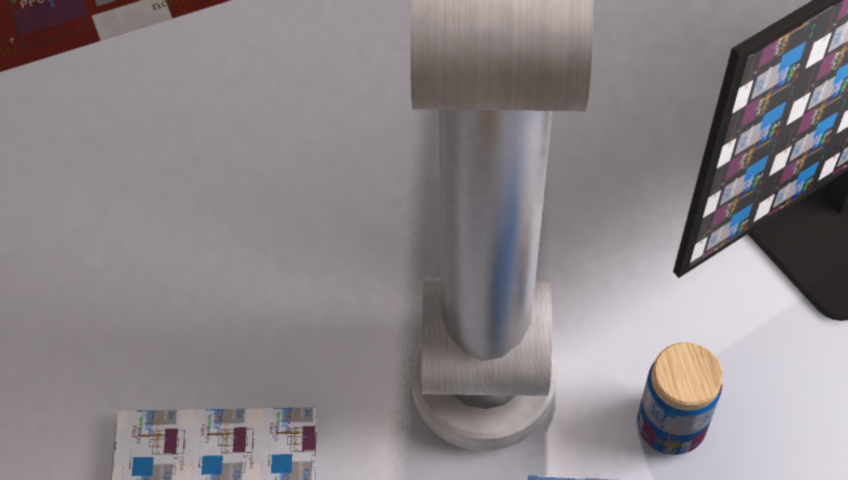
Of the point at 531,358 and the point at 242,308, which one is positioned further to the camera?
the point at 242,308

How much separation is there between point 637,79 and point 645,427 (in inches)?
15.78

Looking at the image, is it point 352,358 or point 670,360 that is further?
point 352,358

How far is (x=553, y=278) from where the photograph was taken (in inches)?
57.12

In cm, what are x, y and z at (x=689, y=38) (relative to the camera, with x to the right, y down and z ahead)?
(27.8, -21.1, 159.2)

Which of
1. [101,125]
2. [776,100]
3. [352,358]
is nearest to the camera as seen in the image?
[776,100]

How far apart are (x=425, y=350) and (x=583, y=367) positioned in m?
0.206

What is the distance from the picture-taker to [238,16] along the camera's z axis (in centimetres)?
161.5

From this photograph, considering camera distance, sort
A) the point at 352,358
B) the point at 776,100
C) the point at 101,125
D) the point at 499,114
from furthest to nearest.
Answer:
the point at 101,125, the point at 352,358, the point at 776,100, the point at 499,114

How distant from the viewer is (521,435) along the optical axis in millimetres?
1351

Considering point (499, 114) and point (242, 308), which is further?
point (242, 308)

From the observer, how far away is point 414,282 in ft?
4.760

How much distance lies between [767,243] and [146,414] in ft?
1.985

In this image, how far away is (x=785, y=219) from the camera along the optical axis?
1.468 metres

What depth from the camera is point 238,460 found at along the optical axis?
1.346m

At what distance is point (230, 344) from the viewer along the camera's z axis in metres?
1.421

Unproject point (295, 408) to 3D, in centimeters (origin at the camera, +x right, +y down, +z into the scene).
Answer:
(-11.6, 15.2, 137.1)

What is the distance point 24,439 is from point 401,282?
1.231ft

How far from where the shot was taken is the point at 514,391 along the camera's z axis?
1.286 metres

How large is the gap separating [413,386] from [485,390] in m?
0.100

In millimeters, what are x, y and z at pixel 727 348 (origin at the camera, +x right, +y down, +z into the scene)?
(282, 101, 1411)

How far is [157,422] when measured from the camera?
1.366 m

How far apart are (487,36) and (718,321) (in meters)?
0.610
